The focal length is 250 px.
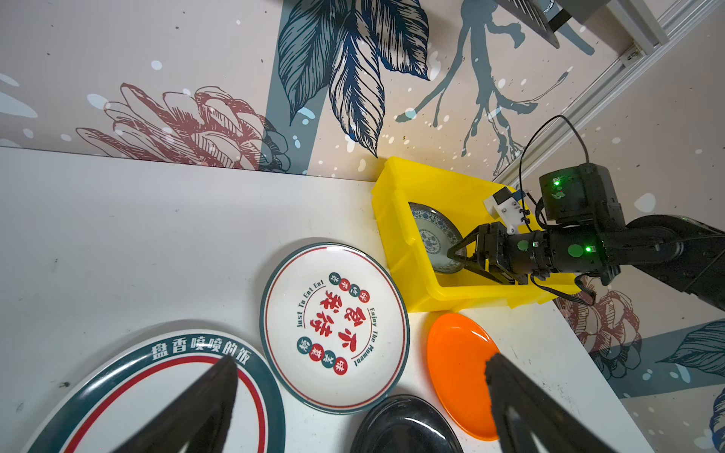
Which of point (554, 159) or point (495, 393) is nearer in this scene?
point (495, 393)

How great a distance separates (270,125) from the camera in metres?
0.405

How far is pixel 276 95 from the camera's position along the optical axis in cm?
37.5

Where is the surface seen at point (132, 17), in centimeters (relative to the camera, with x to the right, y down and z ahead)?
(-23.8, -19.8, 26.5)

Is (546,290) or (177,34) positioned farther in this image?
(546,290)

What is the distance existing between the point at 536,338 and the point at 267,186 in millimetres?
562

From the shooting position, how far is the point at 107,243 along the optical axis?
0.924 feet

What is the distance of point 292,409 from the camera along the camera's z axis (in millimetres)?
269

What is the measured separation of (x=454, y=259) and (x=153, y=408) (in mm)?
417

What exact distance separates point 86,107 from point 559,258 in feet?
1.997

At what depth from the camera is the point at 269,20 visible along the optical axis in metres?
0.306

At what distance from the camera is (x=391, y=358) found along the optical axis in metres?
0.331

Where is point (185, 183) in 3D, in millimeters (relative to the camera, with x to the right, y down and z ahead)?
(-250, -50, 363)

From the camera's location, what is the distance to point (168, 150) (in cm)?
37.5

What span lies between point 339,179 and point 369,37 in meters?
0.244

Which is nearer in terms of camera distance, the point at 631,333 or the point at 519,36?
the point at 519,36

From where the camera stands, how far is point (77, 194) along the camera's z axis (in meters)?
0.296

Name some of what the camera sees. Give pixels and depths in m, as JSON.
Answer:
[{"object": "yellow plastic bin", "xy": [395, 188], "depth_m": 0.407}, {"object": "red-character plate", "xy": [333, 325], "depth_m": 0.332}, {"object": "blue-patterned plate", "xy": [429, 235], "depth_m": 0.500}]
